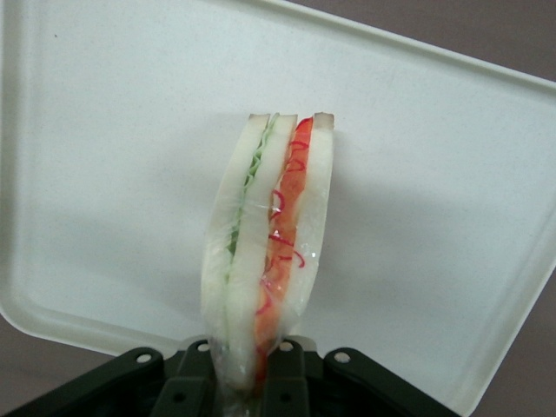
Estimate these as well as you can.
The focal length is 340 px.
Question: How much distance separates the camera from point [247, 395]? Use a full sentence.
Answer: Relative to the camera, point [247, 395] sits at a depth of 11.7 centimeters.

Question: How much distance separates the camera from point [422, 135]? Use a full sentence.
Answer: Relative to the camera, point [422, 135] sits at a depth of 21.4 centimeters.

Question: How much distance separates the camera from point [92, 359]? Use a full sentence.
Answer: Relative to the camera, point [92, 359] sits at a depth of 27.4 centimeters.

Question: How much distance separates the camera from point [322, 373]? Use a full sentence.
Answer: Relative to the camera, point [322, 373] sits at a depth of 10.9 centimeters.

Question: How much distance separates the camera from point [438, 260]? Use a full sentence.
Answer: Relative to the camera, point [438, 260] sits at a depth of 23.8 centimeters.

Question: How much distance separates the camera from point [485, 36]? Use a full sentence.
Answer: Relative to the camera, point [485, 36] sits at a depth of 19.8 centimeters.

